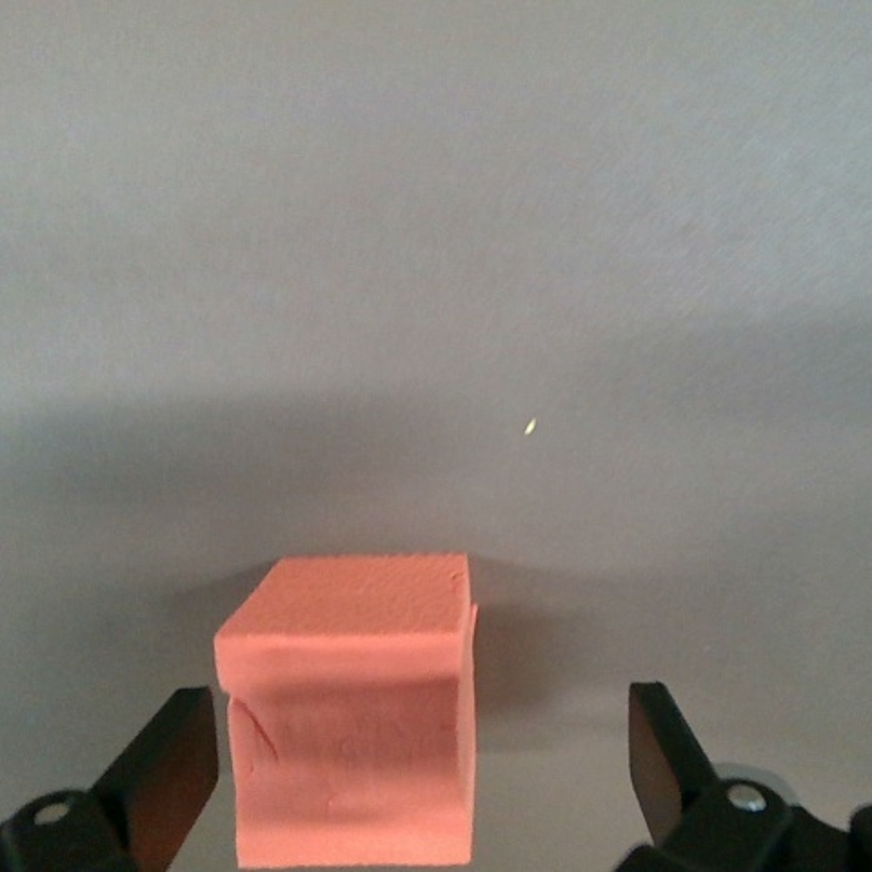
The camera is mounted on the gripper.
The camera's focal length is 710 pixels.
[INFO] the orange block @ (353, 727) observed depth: 15.7 cm.
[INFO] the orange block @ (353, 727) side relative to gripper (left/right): Left.
